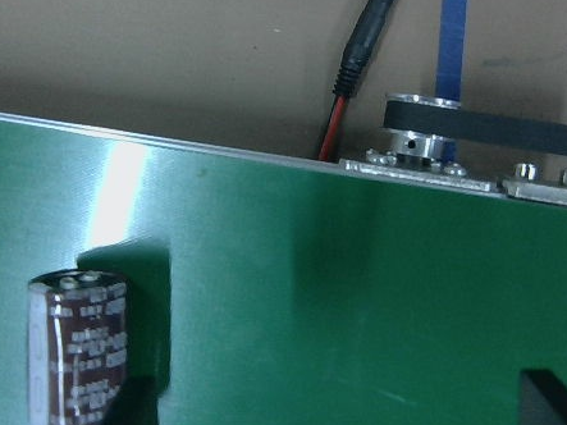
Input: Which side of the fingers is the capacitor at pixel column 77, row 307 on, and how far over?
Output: left by 7.8 centimeters
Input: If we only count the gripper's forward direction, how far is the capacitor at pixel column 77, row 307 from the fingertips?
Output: 2.5 centimeters
